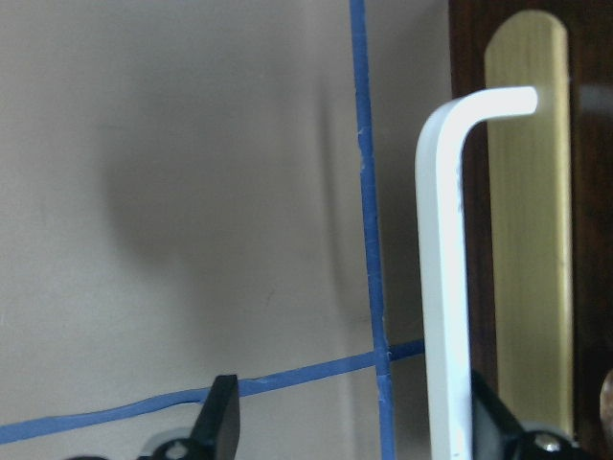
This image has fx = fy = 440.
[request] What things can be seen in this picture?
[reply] handle, backing plate, blue lines, gripper fingers
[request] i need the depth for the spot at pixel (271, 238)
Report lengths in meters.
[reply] 0.270 m
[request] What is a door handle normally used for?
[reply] It is used to pull or push a door open and closed.
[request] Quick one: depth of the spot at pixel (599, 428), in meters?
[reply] 0.154 m
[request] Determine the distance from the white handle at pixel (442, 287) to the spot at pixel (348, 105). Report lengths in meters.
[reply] 0.165 m
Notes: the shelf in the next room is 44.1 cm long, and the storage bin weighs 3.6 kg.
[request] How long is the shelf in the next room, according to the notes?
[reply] The shelf in the next room is 44.1 cm long.
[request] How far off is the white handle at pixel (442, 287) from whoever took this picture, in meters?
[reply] 0.143 m
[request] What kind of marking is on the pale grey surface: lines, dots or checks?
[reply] lines
